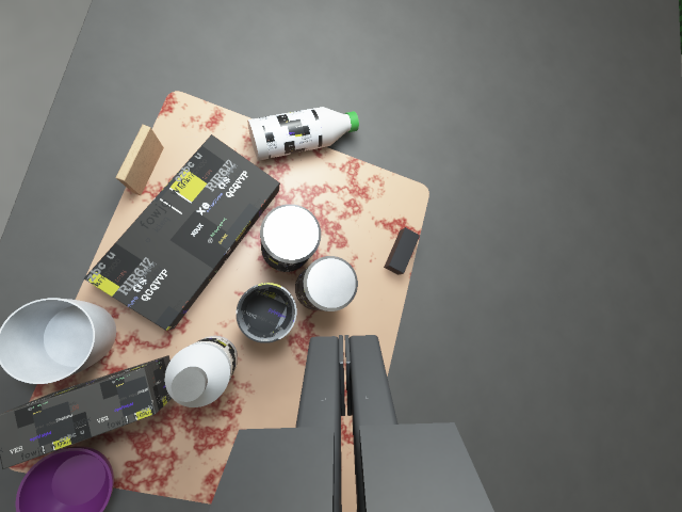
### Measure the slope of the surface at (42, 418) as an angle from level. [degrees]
0

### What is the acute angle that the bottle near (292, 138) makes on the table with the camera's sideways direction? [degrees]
19

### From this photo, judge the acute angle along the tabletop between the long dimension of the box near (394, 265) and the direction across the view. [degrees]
65

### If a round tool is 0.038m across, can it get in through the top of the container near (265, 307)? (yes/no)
yes

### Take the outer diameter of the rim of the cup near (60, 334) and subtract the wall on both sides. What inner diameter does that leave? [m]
0.088

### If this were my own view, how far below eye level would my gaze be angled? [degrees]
74

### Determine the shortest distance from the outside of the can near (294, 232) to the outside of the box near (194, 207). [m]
0.023

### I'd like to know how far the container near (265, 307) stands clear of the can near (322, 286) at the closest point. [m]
0.012

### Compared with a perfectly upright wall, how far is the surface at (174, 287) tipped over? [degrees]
90

